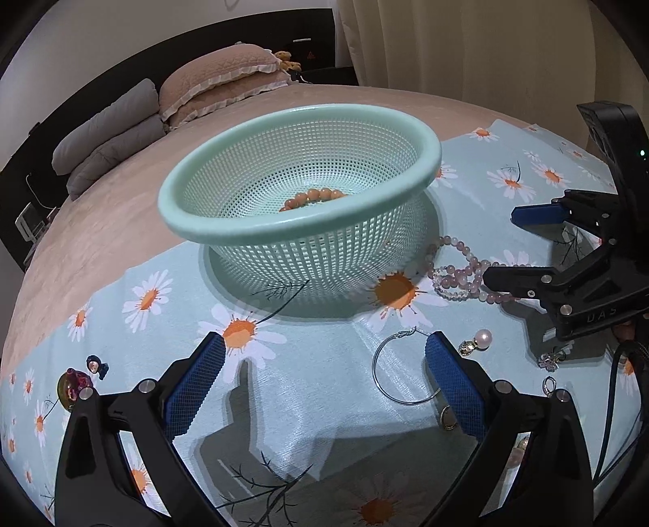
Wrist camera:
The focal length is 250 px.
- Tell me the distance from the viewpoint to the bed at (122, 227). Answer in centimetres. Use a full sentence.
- Along the camera's viewing axis, the bed at (122, 227) is 28.2 centimetres out.
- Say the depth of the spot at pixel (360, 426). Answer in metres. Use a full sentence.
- Relative to the camera, the spot at pixel (360, 426) sits at a depth of 0.103 metres.
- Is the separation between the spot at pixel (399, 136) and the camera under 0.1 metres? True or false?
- False
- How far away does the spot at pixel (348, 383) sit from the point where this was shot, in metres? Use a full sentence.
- Seen from the camera, the spot at pixel (348, 383) lies at a depth of 0.120 metres.
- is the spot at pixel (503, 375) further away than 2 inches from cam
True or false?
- True
